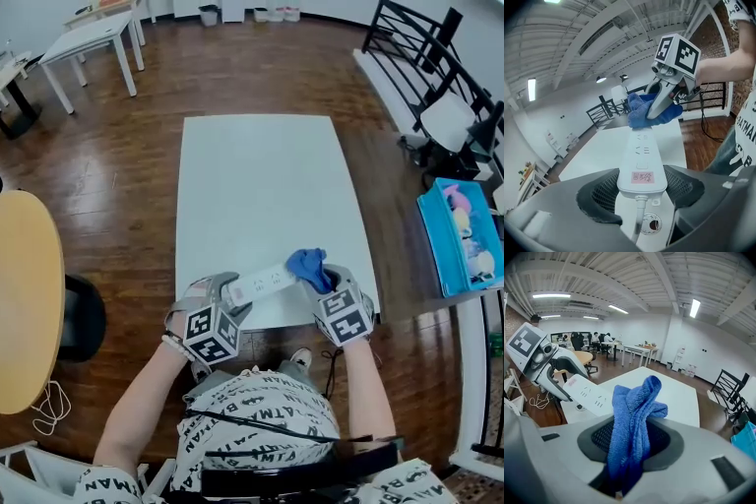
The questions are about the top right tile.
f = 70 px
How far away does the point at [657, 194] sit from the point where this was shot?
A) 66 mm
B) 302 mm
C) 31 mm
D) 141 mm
A
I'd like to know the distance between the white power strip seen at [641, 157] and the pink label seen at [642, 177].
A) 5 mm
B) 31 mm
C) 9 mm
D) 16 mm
B
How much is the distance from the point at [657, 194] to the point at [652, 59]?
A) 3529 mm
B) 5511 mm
B
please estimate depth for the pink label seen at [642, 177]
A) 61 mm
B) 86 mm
B
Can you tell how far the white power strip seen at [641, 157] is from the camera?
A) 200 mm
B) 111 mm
B
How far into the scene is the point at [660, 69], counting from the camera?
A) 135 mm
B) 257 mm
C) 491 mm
A
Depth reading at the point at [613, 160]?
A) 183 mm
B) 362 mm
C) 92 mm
B
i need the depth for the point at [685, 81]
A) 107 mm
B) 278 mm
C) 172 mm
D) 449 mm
A
